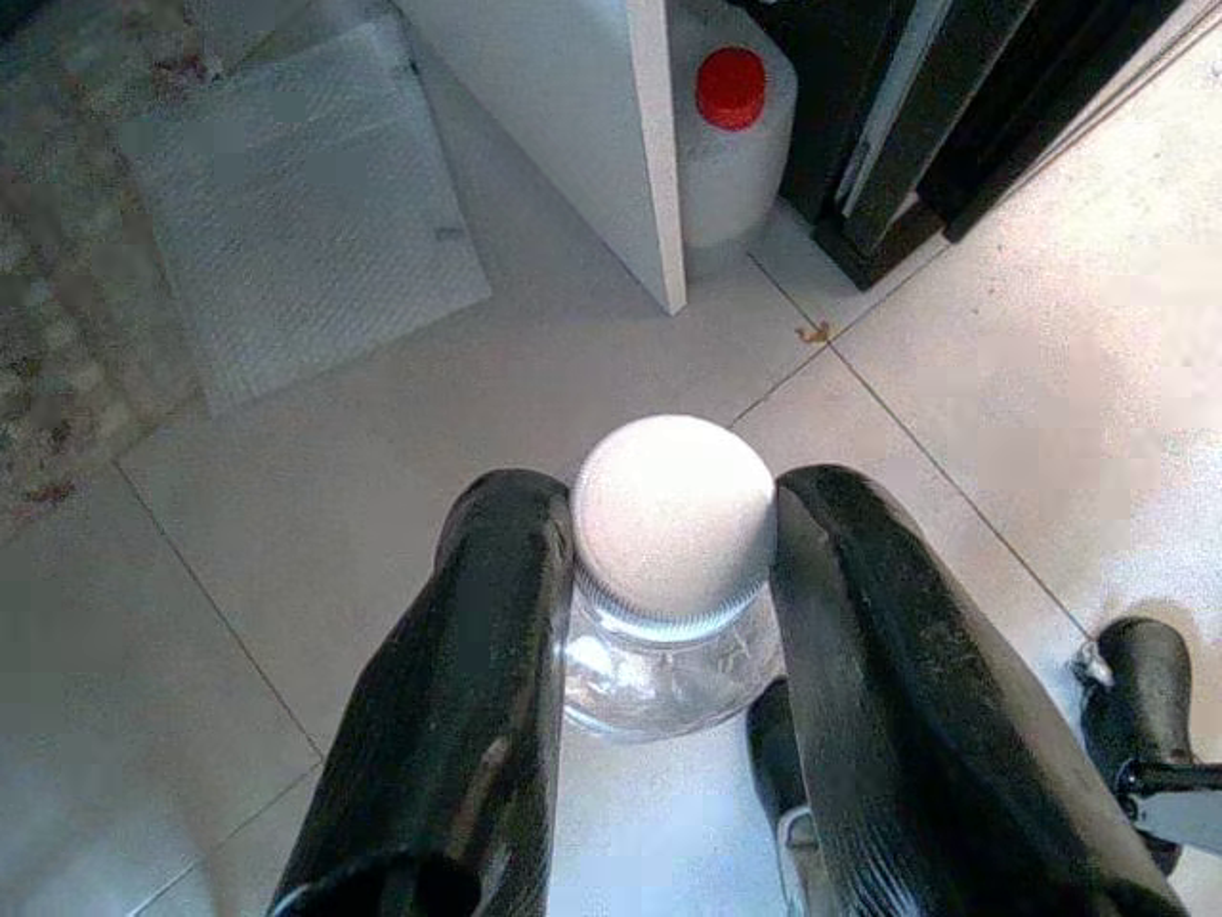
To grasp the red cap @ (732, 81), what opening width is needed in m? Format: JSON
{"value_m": 0.039}
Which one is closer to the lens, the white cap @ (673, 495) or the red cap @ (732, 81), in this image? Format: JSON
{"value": "white cap"}
